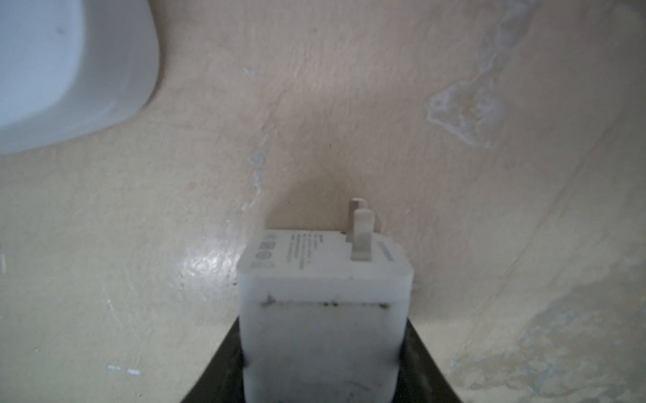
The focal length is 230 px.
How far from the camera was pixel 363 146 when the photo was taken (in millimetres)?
87

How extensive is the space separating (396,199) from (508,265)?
6.0 cm

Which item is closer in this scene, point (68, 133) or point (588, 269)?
point (68, 133)

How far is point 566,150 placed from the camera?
0.089m

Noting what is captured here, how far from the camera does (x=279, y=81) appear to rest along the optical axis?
81 mm

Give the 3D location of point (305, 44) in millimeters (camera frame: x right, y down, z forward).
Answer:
(-5, -50, 78)

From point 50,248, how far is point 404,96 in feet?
0.509

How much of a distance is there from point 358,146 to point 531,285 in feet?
0.329

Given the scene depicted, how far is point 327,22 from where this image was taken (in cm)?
7.7

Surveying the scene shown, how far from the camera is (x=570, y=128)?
87 millimetres

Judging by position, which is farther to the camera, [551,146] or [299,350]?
[551,146]

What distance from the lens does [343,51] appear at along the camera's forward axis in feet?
0.260

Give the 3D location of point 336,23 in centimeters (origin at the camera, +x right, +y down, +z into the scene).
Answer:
(0.6, -5.6, 7.7)

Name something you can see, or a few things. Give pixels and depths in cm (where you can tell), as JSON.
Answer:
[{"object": "white plug", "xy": [323, 275]}, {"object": "floor", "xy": [454, 174], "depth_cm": 9.0}]

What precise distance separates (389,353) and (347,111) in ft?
0.248

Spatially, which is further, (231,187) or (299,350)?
(231,187)

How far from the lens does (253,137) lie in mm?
86

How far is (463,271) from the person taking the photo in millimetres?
101
